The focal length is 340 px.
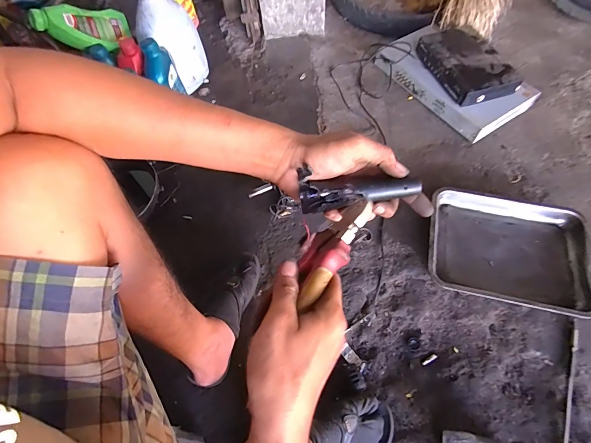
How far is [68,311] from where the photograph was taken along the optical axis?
0.302 meters

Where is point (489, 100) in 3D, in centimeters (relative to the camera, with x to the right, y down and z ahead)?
(54.3, -33.9, 93.9)

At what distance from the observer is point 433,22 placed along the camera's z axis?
108.5cm

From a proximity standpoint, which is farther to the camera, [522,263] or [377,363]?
[522,263]

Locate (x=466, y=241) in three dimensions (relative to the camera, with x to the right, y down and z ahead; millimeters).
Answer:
(417, 48, 819)

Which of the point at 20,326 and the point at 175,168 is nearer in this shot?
the point at 20,326

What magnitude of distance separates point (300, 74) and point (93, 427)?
1.041 metres

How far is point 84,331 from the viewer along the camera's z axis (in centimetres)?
31.4

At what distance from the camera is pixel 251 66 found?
3.748 ft

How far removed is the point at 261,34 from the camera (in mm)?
1188

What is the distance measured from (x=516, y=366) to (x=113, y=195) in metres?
0.789

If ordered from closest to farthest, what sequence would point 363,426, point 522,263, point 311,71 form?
1. point 363,426
2. point 522,263
3. point 311,71

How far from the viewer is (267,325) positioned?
10.53 inches

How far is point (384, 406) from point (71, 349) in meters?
0.556

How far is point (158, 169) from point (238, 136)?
2.377ft

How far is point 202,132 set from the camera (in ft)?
1.102

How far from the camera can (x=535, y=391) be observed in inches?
25.97

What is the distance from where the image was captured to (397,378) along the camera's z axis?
2.273 ft

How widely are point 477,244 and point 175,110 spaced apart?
752mm

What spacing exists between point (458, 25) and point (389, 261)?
0.798 metres

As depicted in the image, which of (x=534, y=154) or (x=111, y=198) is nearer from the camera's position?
(x=111, y=198)

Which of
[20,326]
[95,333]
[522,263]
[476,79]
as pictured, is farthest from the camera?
[476,79]

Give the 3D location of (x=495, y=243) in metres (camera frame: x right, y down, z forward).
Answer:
(0.479, 0.051, 0.804)
